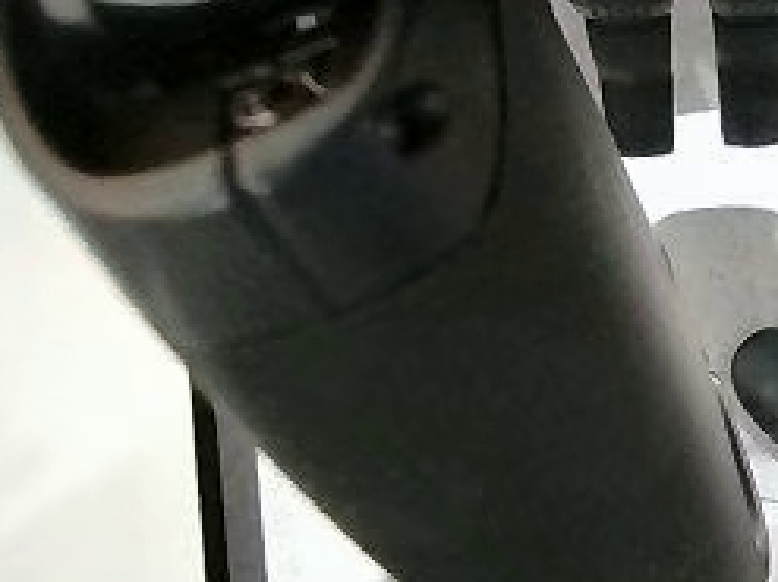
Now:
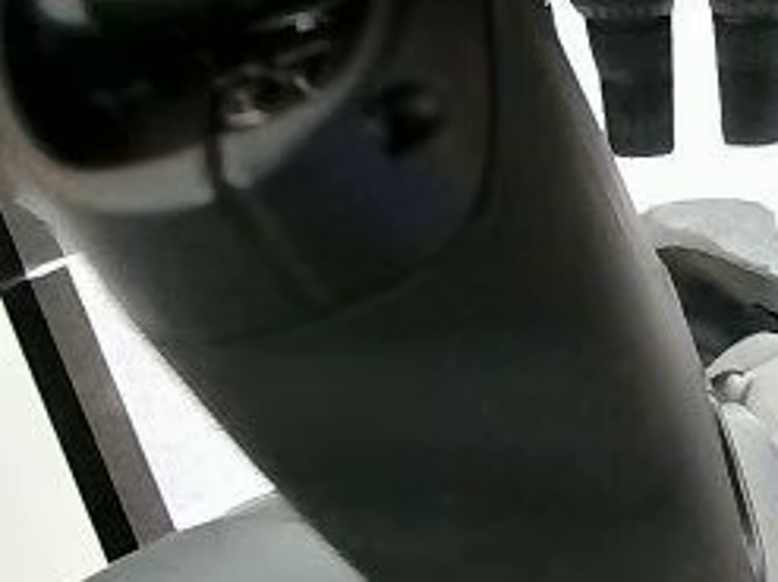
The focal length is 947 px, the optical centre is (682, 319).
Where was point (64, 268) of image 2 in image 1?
hidden
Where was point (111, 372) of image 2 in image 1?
hidden
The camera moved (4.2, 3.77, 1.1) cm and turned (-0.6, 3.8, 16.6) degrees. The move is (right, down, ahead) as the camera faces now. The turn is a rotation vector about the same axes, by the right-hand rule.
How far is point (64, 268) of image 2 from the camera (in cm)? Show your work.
Same point in image 1: hidden, so can't triangulate
Estimated depth ~ 69.8 cm
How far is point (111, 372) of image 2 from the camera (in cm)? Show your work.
Same point in image 1: hidden, so can't triangulate
Estimated depth ~ 71.2 cm
